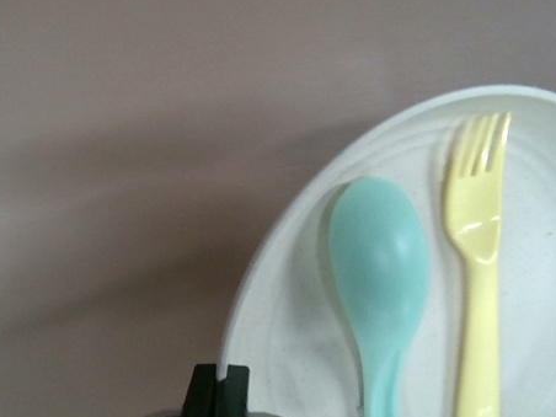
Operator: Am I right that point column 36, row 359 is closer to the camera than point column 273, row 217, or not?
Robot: Yes
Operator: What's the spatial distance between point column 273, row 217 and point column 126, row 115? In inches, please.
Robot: 3.9 in
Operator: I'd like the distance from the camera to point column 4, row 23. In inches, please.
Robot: 8.5 in
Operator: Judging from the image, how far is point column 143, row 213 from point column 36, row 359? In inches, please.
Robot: 3.6 in
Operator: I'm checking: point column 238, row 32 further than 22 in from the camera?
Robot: No
